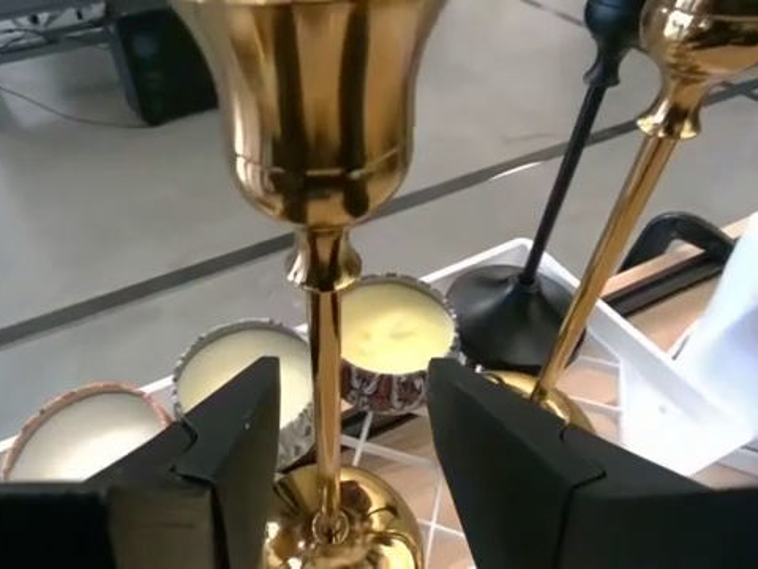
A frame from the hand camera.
approach-axis distance from the fingertips to the black holder at [510, 302] - 13.9 cm
depth at the gold stemmed holder at [709, 38] - 8.9 cm
the black holder at [510, 302] horizontal offset from tool tip - 8.9 cm right
Fingers up or down in cam image for the gold stemmed holder at [709, 38] - up
